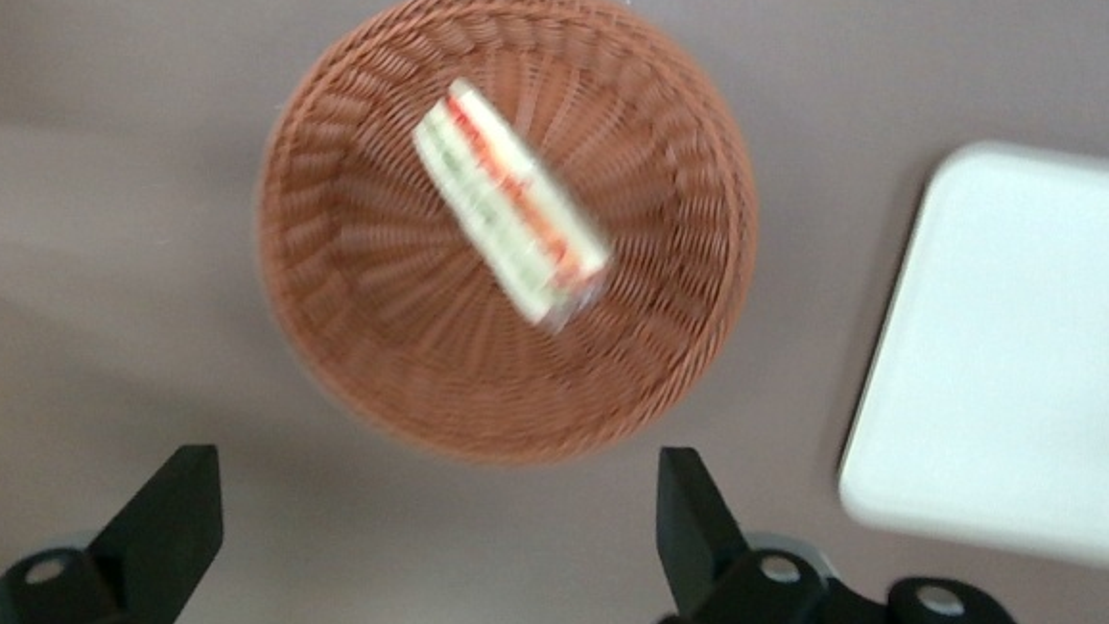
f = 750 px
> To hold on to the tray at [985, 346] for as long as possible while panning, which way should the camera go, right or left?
Right
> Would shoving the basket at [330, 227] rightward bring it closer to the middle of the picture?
Yes
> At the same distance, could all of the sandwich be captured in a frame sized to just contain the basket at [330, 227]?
Yes
